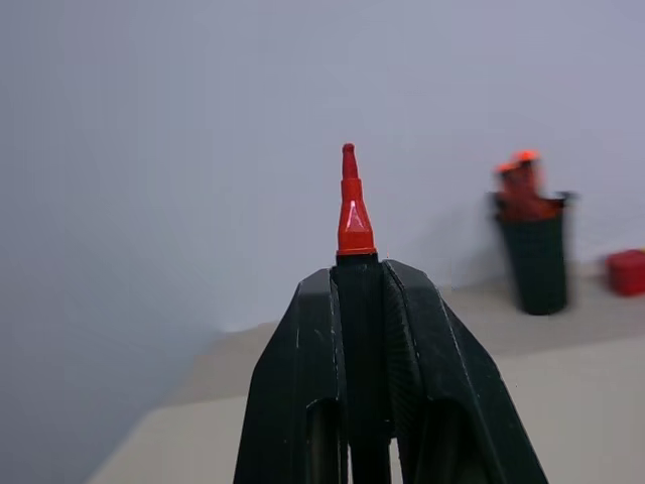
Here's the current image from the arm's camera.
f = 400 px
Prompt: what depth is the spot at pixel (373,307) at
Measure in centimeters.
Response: roughly 9.0 cm

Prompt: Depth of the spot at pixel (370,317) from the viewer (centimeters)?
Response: roughly 8.9 cm

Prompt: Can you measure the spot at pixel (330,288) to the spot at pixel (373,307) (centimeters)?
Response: roughly 1.5 cm

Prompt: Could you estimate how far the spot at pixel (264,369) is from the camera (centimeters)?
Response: roughly 6.5 cm

